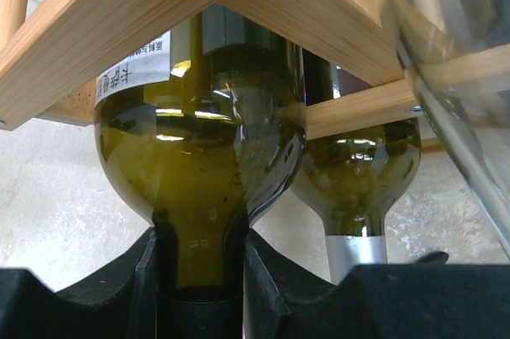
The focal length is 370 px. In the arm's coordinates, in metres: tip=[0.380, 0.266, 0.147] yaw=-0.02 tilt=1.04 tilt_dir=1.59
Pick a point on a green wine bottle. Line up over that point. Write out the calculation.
Green wine bottle: pixel (199, 162)
Going straight down, the gripper lands at: (201, 231)
Gap right in the picture ≈ 0.003 m
Gap up in the picture ≈ 0.014 m
Picture right, in the arm's axes = (cos(yaw), sin(yaw)) = (cos(-0.02), sin(-0.02)) = (1.000, -0.020)
Picture up, in the arm's axes = (-sin(yaw), cos(yaw)) = (0.020, 1.000)
Move = gap right × picture right + gap up × picture up = 0.003 × (1.000, -0.020) + 0.014 × (0.020, 1.000) = (0.003, 0.014) m
Target = tip + move = (0.380, 0.266) + (0.003, 0.014) = (0.383, 0.280) m
Distance to move = √(0.003² + 0.014²) = 0.014 m
Lined up before the move (within 0.02 m)? 0.014 < 0.02, so yes
